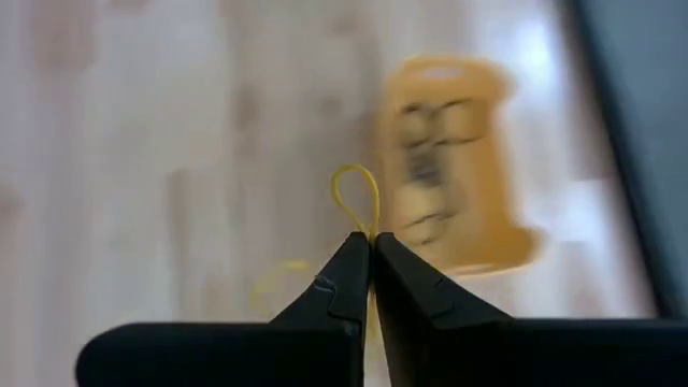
Which has the larger depth value, the surface at [676, 269] or the surface at [16, 274]?
[A] the surface at [16, 274]
[B] the surface at [676, 269]
=> [B] the surface at [676, 269]
Say which is more distant from the camera: the surface at [601, 130] or the surface at [354, 134].
[A] the surface at [601, 130]
[B] the surface at [354, 134]
=> [A] the surface at [601, 130]
If you measured straight from the surface at [230, 189] to the surface at [469, 110] with a ruler, what would you get?
[A] 2.3 centimeters
[B] 20.7 centimeters
[C] 4.8 centimeters
[D] 10.0 centimeters
=> [B] 20.7 centimeters
How much farther away does the surface at [469, 110] sit than the surface at [230, 189]?
[A] 8.2 centimeters
[B] 24.9 centimeters
[C] 4.7 centimeters
[D] 14.3 centimeters
=> [C] 4.7 centimeters
Distance from the surface at [676, 269] to the surface at [354, 134]?
[A] 31.7 centimeters
[B] 58.7 centimeters
=> [A] 31.7 centimeters
How far does the surface at [571, 209] lie from the point of view of this shot?
[A] 32.0 centimeters
[B] 20.9 centimeters
=> [A] 32.0 centimeters
